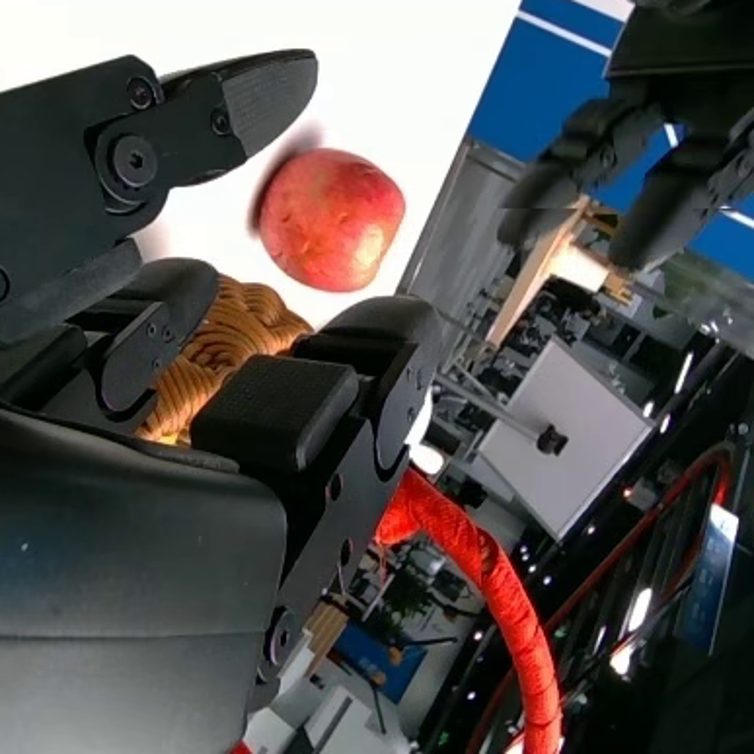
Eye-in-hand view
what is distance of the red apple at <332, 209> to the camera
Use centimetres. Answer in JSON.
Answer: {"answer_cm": 38}
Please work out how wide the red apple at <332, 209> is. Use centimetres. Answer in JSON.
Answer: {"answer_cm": 7}
